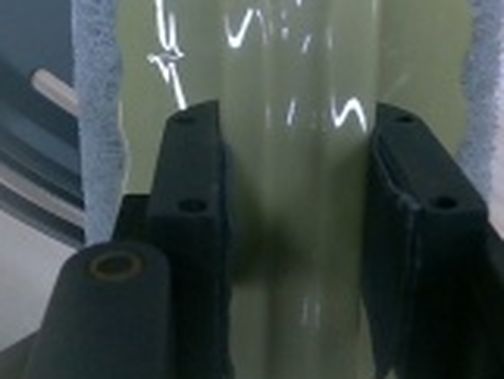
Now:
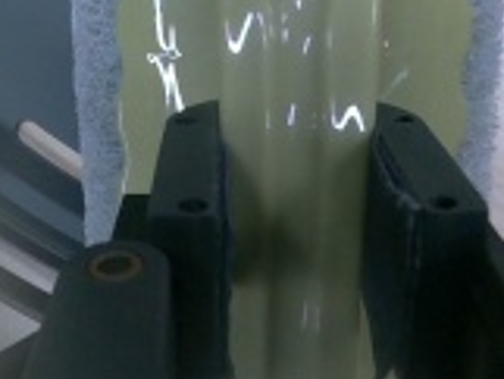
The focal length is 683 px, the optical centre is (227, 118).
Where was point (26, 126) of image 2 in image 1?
[39, 74]
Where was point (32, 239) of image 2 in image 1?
[46, 179]
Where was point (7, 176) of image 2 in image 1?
[23, 121]
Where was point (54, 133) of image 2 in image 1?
[65, 80]
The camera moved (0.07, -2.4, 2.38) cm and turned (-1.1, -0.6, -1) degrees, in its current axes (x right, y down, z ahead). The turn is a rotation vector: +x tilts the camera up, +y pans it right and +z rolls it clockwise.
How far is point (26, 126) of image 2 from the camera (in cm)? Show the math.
Match in image 1: (39, 74)
Lens distortion: small
Without the rotation = (39, 74) rotated by (1.1, 0.6, 1) degrees = (47, 58)
Shift in y = 58 − 126 = -68 px
Pixels from centre = 58 − 118 = -60 px
Depth = (focal length × move down − pixels from centre × move ahead) / shift = (683 × (-2.4) − (-60) × 2.38) / (-68) = (-1639.2 − (-142.8)) / (-68) = -1496.4 / (-68) = 22.0 cm
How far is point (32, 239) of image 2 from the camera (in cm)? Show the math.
Match in image 1: (46, 179)
Lens distortion: small
Without the rotation = (46, 179) rotated by (1.1, 0.6, 1) degrees = (53, 163)
Shift in y = 163 − 239 = -76 px
Pixels from centre = 163 − 118 = 45 px
Depth = (focal length × move down − pixels from centre × move ahead) / shift = (683 × (-2.4) − 45 × 2.38) / (-76) = (-1639.2 − 107.1) / (-76) = -1746.3 / (-76) = 23.0 cm
